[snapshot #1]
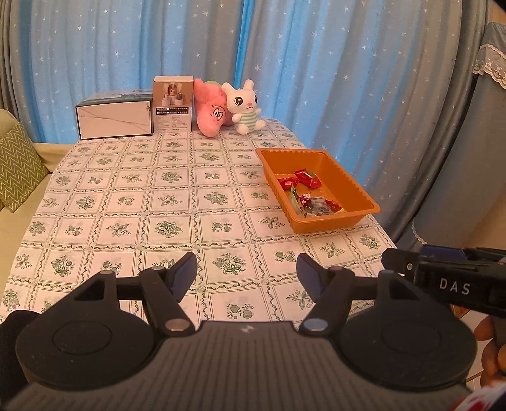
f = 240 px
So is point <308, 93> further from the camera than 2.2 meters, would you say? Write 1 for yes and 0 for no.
0
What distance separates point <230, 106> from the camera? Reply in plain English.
Estimated at 0.758 meters.
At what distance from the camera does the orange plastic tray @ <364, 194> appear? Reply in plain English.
Around 0.497 meters.
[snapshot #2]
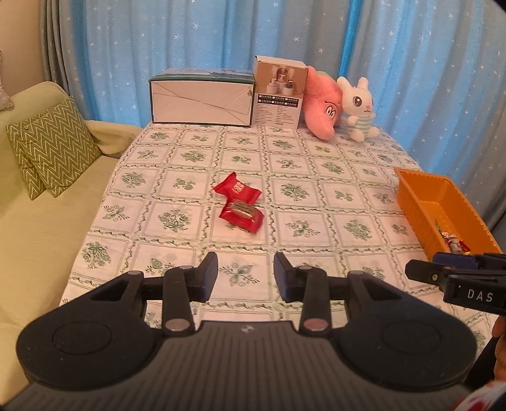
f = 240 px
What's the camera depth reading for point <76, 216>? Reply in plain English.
Close to 0.761 meters.
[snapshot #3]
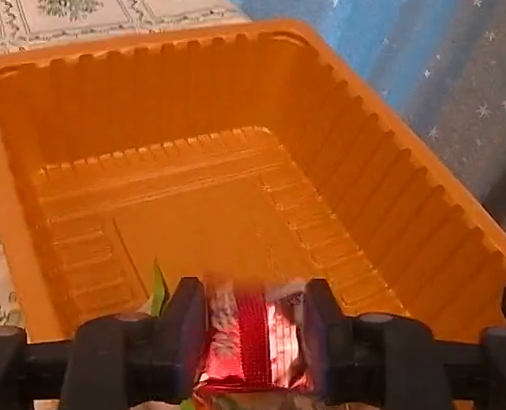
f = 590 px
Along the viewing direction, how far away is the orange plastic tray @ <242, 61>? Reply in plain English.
Approximately 0.361 meters.
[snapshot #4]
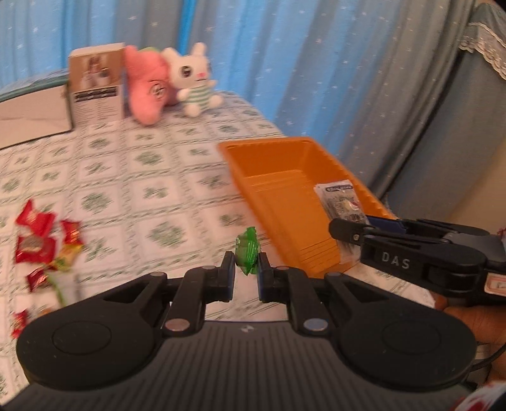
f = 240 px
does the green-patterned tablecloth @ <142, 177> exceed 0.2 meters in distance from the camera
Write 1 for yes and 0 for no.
1
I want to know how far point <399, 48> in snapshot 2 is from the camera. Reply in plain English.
Depth: 0.618 meters.
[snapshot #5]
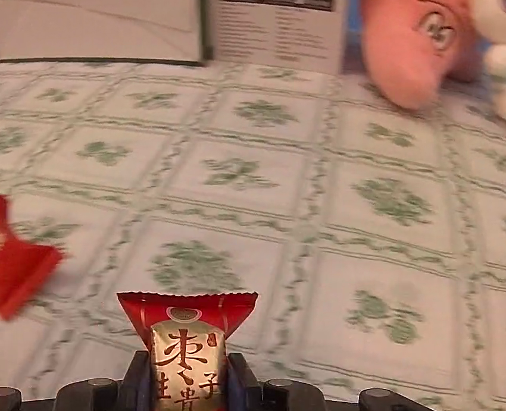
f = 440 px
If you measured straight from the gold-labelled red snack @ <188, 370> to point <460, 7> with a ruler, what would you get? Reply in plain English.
About 0.419 meters apart.
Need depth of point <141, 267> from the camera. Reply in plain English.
Looks like 0.236 meters.
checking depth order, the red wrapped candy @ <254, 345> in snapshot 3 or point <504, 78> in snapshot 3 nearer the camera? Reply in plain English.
Closer: the red wrapped candy @ <254, 345> in snapshot 3
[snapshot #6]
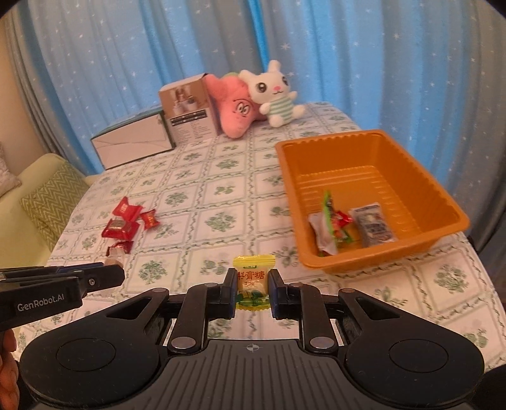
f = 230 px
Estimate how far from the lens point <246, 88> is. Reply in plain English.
Looks like 0.598 meters.
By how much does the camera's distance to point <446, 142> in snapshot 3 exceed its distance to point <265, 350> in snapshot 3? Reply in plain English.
Roughly 1.063 meters farther from the camera.
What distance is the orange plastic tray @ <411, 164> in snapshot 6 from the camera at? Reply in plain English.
Roughly 0.300 meters from the viewpoint.
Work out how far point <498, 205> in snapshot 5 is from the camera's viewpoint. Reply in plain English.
Somewhere near 0.288 meters.
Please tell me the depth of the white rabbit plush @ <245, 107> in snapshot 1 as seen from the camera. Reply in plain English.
The camera is 0.762 meters from the white rabbit plush @ <245, 107> in snapshot 1.
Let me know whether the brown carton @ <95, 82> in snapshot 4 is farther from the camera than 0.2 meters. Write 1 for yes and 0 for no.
1
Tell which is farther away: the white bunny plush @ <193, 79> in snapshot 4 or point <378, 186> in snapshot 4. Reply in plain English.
My answer is point <378, 186> in snapshot 4.
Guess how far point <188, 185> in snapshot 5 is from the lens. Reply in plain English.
It's roughly 0.288 meters from the lens.
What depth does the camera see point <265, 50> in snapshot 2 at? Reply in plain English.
About 0.773 meters from the camera.
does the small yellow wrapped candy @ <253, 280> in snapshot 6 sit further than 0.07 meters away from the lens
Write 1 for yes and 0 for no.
1
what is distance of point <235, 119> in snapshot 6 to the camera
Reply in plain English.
0.600 meters.
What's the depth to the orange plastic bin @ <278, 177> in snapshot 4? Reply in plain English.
0.463 meters.
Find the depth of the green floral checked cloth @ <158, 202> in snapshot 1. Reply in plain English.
I'd estimate 0.489 meters.
